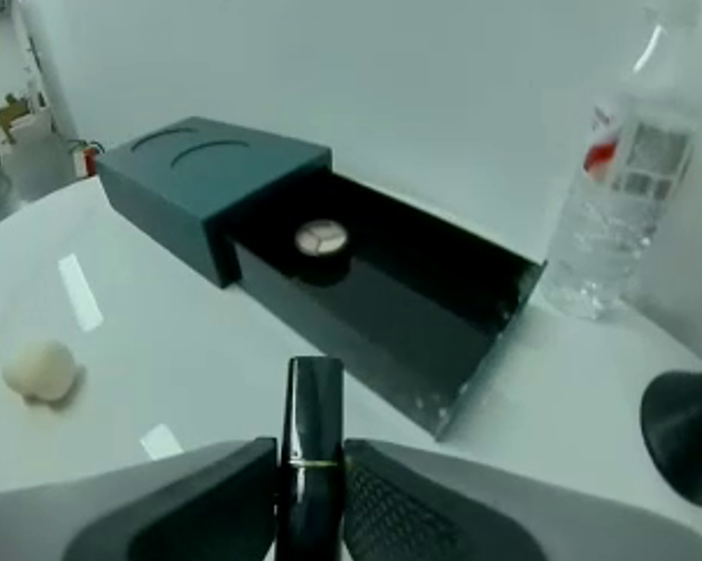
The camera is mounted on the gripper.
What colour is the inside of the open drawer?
Black.
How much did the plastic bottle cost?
Can't tell from the photo.
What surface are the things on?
A white tabletop.
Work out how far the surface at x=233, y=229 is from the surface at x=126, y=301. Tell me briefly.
Estimated: 0.117 m.
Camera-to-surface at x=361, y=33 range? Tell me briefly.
Looks like 0.314 m.
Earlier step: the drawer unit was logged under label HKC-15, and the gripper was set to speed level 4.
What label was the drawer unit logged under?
The drawer unit was logged under label HKC-15.
